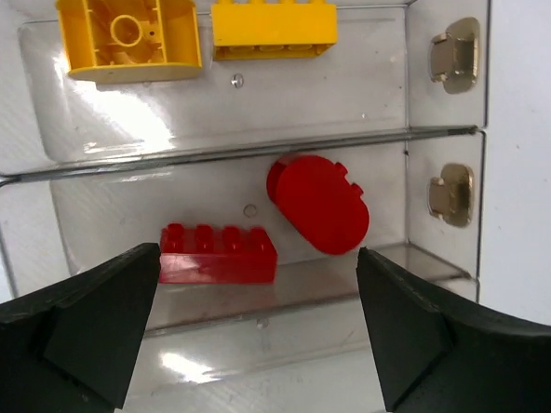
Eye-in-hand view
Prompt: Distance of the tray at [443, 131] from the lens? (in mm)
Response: 184

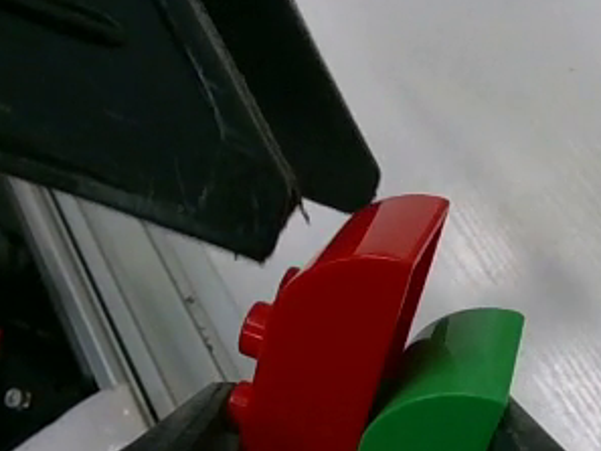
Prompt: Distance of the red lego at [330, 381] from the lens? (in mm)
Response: 121

